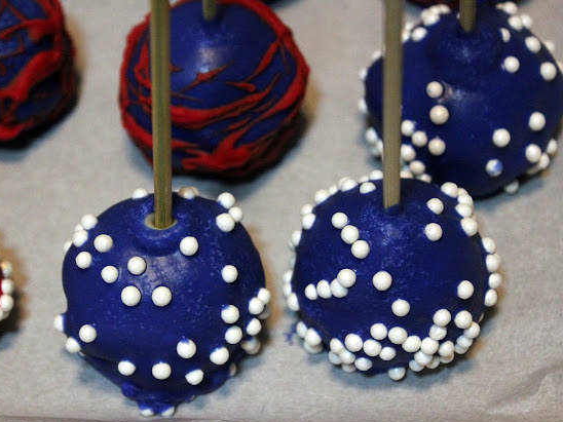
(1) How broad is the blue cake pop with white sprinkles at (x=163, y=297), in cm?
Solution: Roughly 3.9 cm.
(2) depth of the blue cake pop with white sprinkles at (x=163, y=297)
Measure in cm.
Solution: 29.1 cm from the camera.
